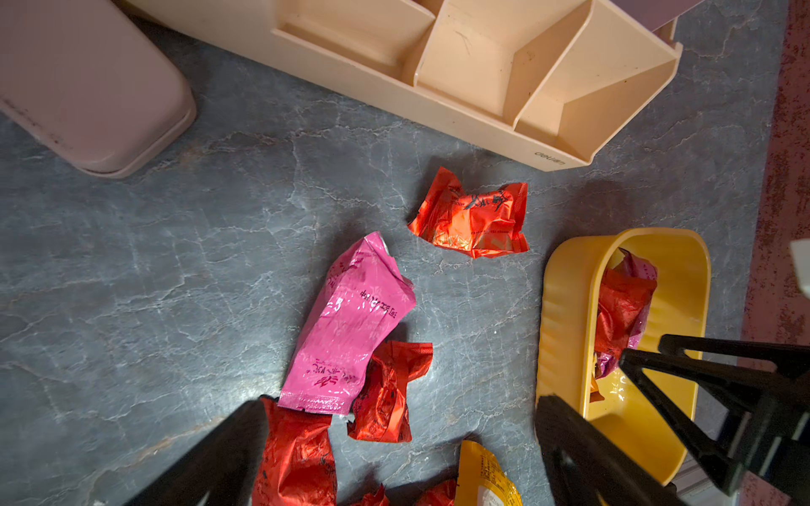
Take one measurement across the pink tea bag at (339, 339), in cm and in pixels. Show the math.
Physical size ≈ 12.5 cm
Edge pixels: (296, 409), (391, 257)
Size in pixels = √((391 - 296)² + (409 - 257)²) = 179 px
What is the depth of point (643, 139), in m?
0.323
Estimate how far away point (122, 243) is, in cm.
17.1
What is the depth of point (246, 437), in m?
0.085
